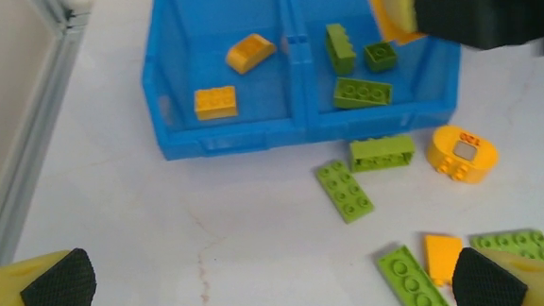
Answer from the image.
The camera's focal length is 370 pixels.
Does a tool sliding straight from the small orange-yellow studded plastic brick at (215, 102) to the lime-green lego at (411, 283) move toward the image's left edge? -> No.
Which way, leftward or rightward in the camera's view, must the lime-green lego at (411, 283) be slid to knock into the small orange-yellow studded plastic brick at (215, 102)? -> Leftward.
